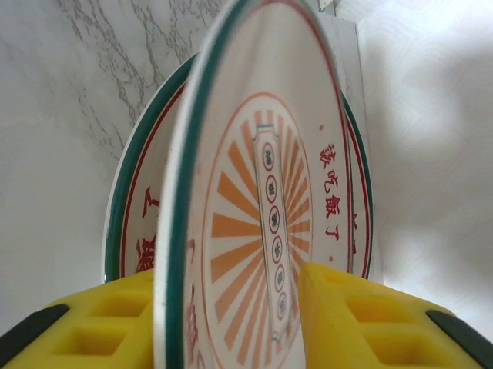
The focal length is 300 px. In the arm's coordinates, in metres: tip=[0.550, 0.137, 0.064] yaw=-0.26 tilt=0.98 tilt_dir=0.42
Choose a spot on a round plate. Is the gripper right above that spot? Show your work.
Round plate: at (131, 224)
Going straight down, the gripper lands at: (161, 254)
Error right in the image ≈ -0.024 m
Error up in the image ≈ 0.016 m
Image right, in the arm's axes = (cos(yaw), sin(yaw)) = (cos(-0.26), sin(-0.26)) = (0.966, -0.257)
Image up, in the arm's axes = (-sin(yaw), cos(yaw)) = (0.257, 0.966)
Move = error right · image right + error up · image up = -0.024 · (0.966, -0.257) + 0.016 · (0.257, 0.966) = (-0.019, 0.022) m
Target = tip + move = (0.550, 0.137) + (-0.019, 0.022) = (0.531, 0.159) m
Length of the move = √((-0.019)² + 0.022²) = 0.029 m
Lined up (within 0.02 m)? 0.029 ≥ 0.02, so no
